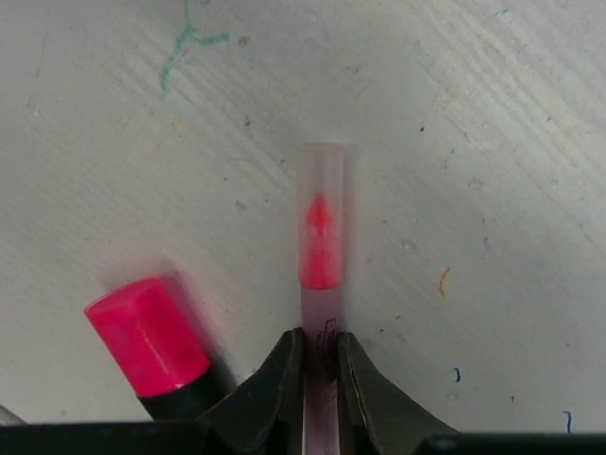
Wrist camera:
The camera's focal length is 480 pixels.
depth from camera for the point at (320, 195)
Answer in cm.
It's 13.2 centimeters away.
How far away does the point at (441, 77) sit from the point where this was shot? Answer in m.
The point at (441, 77) sits about 0.122 meters away.
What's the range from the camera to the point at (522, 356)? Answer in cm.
I'd estimate 14.2 centimeters.
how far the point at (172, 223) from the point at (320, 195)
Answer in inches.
About 1.8 inches.
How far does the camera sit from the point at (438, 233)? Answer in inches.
5.3 inches from the camera.
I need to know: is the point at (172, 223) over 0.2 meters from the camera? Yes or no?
No
